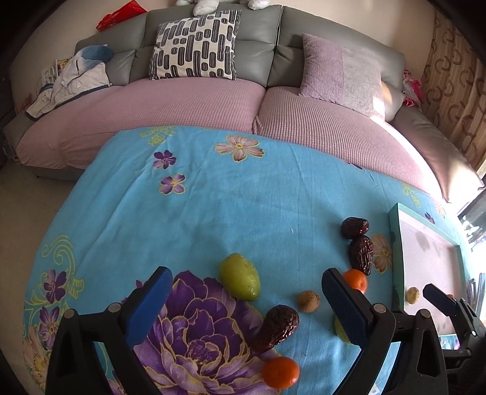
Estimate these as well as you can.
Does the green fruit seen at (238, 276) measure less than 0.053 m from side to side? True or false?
True
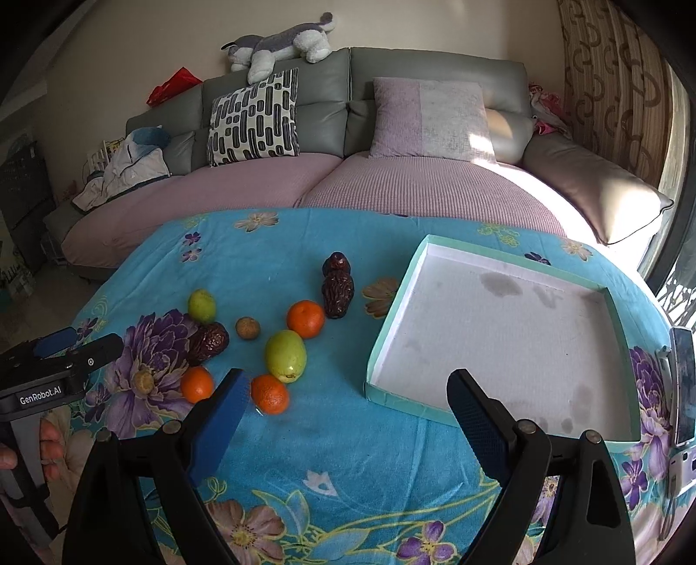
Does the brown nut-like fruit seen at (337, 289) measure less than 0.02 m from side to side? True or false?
False
